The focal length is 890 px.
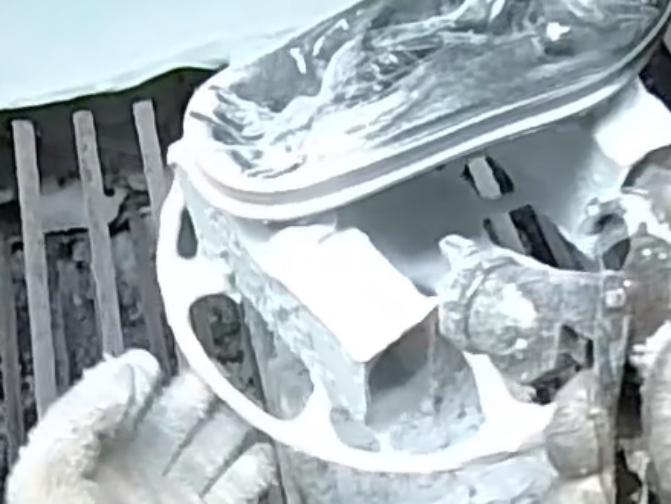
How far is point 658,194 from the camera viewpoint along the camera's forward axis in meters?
0.225

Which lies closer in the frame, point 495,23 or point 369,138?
point 369,138

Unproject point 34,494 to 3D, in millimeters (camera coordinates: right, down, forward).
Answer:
(-121, 98, 358)

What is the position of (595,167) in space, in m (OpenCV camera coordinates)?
(0.126, -0.040, 0.436)

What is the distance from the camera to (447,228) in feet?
1.695

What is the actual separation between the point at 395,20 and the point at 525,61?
0.060 meters

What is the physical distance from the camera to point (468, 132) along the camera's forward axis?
0.386m

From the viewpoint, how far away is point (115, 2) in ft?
3.471

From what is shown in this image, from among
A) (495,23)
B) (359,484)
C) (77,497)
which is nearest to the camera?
(77,497)

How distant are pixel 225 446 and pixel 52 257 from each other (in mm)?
938

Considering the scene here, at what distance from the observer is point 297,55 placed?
0.401 m

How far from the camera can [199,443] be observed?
460 mm

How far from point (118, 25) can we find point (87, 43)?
39 millimetres

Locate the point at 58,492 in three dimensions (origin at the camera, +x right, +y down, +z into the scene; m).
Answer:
(-0.112, 0.098, 0.359)

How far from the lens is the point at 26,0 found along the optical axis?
1058 millimetres

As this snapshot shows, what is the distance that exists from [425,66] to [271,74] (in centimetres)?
6.7

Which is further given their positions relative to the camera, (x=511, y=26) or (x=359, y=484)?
(x=359, y=484)

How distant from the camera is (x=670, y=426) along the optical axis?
0.185m

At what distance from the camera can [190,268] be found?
0.499 metres

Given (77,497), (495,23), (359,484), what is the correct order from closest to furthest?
1. (77,497)
2. (495,23)
3. (359,484)

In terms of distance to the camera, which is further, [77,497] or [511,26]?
[511,26]

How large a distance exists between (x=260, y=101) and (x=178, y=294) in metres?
0.140

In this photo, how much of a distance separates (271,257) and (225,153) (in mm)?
52
